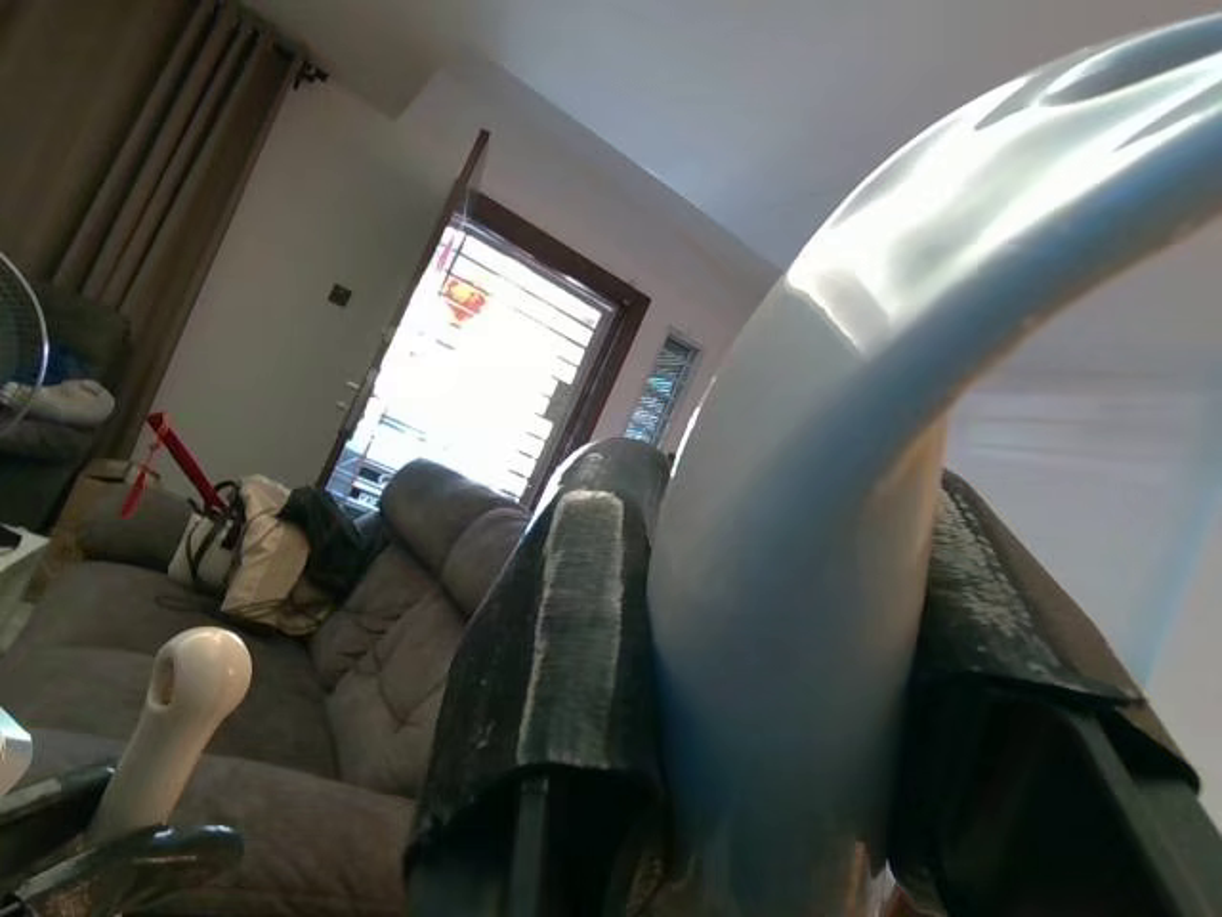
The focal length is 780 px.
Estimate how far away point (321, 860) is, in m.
0.847
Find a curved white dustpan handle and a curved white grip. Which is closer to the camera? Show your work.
Curved white dustpan handle: at (783, 667), depth ≈ 5.7 cm
Curved white grip: at (201, 669), depth ≈ 27.3 cm
Depths: 5.7 < 27.3
Closer: curved white dustpan handle
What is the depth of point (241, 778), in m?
0.889
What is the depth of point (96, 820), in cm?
27.1
